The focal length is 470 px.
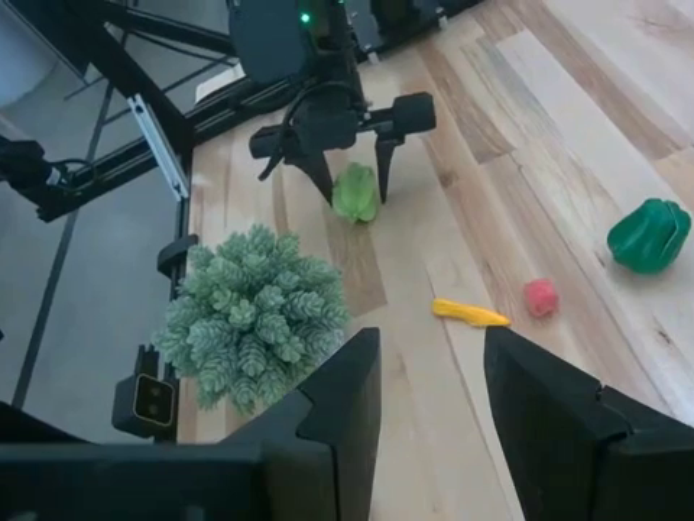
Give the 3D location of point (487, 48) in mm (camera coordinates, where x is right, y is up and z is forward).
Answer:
(178, 267, 577)

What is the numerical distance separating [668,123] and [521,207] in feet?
0.51

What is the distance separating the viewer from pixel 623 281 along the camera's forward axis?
1.144ft

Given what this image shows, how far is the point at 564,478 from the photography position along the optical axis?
0.213ft

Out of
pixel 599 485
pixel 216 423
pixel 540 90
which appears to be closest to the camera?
pixel 599 485

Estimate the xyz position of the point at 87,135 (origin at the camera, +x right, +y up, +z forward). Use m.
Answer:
(-1.685, 0.817, 3.225)

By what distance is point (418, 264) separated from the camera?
0.44 metres

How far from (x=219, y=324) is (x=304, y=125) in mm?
183

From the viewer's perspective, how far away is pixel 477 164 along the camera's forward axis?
48.0 cm

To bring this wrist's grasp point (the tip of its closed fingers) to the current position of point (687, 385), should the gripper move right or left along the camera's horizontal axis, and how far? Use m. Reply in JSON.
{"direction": "right", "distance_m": 0.208}

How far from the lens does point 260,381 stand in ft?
1.08

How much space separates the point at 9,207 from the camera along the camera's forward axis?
124.86 inches

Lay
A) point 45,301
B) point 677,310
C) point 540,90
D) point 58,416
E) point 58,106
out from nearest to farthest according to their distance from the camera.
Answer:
point 677,310, point 540,90, point 58,416, point 45,301, point 58,106

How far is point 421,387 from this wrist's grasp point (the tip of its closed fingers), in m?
0.28

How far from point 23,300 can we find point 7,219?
89.6cm

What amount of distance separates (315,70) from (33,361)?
2.28 metres

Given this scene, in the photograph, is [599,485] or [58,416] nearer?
[599,485]

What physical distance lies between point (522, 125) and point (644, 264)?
21.8 centimetres

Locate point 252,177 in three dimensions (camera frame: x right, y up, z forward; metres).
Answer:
(-0.123, 0.110, 0.637)

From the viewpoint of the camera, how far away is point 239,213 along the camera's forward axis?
23.82 inches

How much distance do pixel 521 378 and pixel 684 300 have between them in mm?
325

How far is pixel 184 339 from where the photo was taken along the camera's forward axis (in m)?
0.34

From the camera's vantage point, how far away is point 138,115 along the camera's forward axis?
67.4 centimetres

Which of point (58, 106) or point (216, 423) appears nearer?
point (216, 423)

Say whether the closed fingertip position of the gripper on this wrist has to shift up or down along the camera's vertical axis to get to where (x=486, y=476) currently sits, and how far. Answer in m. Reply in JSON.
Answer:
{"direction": "down", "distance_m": 0.132}

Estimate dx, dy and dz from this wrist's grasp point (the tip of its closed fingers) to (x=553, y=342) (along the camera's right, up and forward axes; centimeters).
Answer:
(13.9, -4.4, 24.1)

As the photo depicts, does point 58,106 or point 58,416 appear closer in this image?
point 58,416
